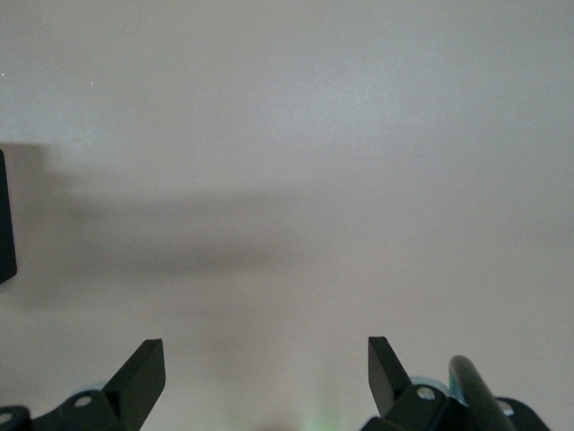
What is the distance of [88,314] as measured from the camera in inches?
24.48

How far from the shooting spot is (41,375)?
2.119ft

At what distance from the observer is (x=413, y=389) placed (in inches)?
4.39

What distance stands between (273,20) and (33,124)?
418 millimetres

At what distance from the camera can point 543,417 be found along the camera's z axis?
0.655 m

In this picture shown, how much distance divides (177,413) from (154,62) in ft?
2.068

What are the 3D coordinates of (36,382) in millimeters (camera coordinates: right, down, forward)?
(-477, 313, 649)

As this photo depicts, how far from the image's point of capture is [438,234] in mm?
587

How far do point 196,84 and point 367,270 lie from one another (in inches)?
16.32

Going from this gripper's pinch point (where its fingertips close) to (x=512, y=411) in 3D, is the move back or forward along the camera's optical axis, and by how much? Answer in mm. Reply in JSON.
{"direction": "back", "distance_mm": 69}

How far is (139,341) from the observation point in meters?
0.631

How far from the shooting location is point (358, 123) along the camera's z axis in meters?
0.553

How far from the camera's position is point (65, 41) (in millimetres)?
532

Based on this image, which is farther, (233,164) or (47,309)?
(47,309)

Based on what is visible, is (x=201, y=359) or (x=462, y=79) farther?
(x=201, y=359)

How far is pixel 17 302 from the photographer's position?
618 millimetres

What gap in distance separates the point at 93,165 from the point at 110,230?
4.37 inches

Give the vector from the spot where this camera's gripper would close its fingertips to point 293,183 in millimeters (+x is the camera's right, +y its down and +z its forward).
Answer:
(18, -114, 409)

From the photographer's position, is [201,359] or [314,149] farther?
[201,359]

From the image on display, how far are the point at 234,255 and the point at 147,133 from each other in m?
0.245

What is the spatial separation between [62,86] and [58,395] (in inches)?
22.12

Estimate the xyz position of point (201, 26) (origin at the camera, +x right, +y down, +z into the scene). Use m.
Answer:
(-0.134, -0.291, 0.526)

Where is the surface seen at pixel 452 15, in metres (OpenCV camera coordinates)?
(0.247, -0.304, 0.520)

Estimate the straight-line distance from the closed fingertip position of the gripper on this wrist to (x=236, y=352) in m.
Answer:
0.514

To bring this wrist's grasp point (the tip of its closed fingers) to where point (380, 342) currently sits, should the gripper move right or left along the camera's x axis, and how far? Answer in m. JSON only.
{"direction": "right", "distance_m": 0.049}
